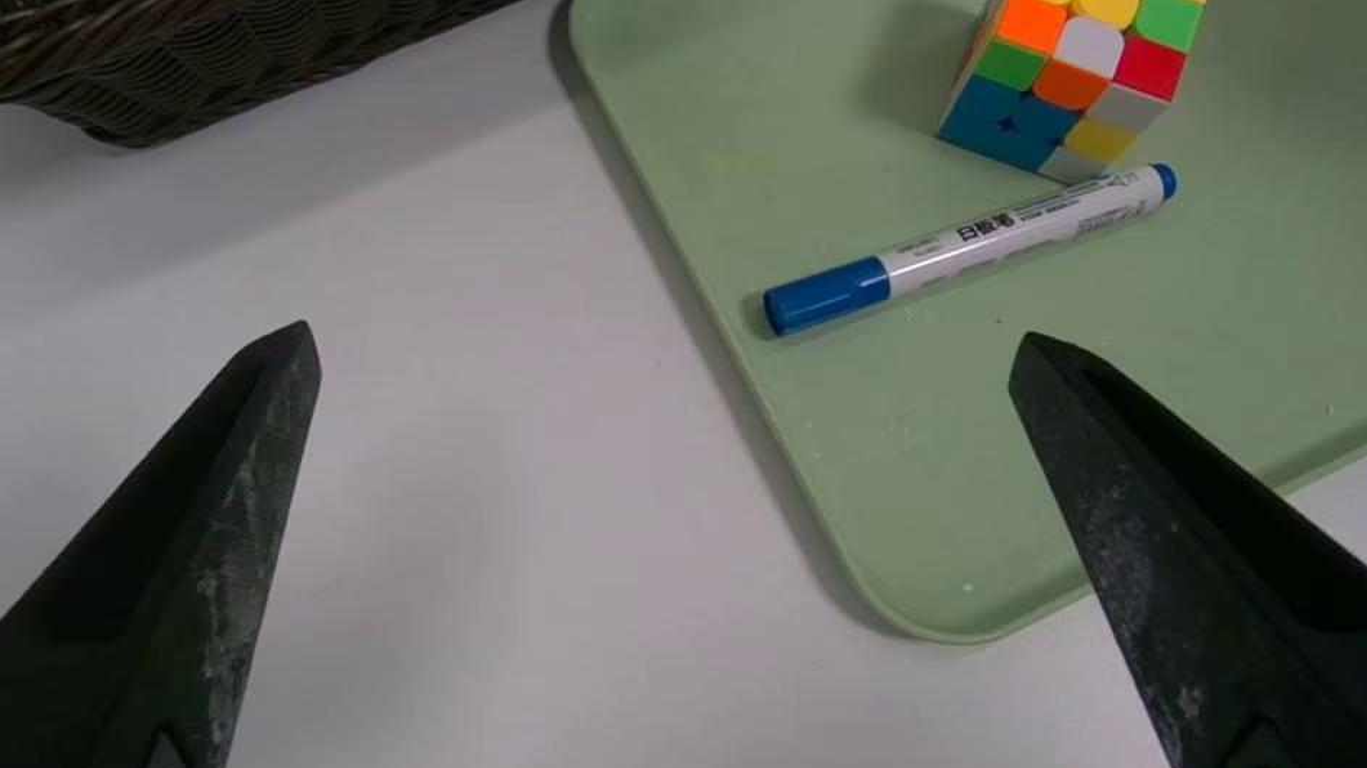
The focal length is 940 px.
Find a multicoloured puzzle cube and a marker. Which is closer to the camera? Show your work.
Multicoloured puzzle cube: pixel (1077, 52), depth: about 27.5 cm
Marker: pixel (1116, 197), depth: about 30.5 cm
Comparison: 27.5 < 30.5
Closer: multicoloured puzzle cube
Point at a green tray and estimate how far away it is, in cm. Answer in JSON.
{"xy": [1303, 303], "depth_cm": 30.9}
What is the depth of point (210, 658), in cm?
8.6
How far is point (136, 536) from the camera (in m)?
0.084
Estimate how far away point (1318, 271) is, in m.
0.312
